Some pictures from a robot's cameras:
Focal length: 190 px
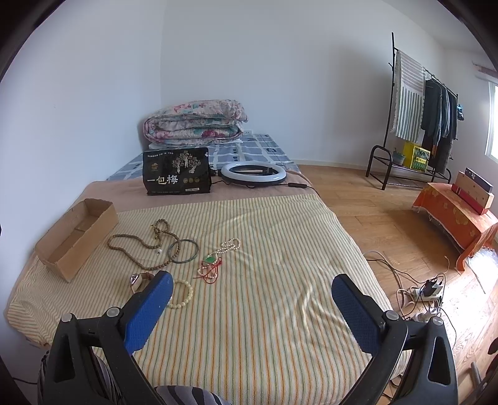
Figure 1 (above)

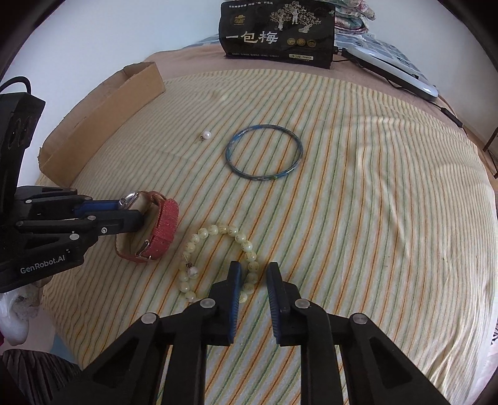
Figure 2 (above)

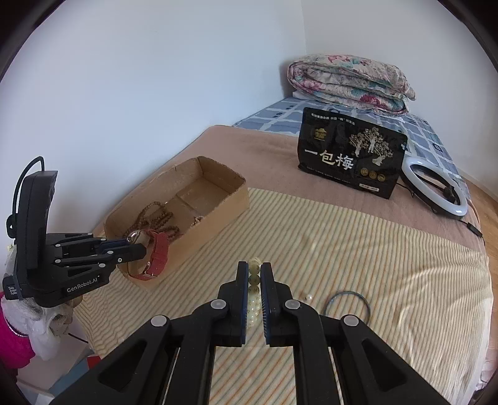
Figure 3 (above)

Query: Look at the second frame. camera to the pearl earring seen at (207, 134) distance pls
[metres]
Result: Roughly 0.181 m from the viewpoint.
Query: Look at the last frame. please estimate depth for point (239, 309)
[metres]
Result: Approximately 0.073 m.
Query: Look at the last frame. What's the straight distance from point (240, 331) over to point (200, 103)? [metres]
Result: ~0.693 m
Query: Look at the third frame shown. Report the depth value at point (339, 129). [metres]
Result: Roughly 0.334 m from the viewpoint.
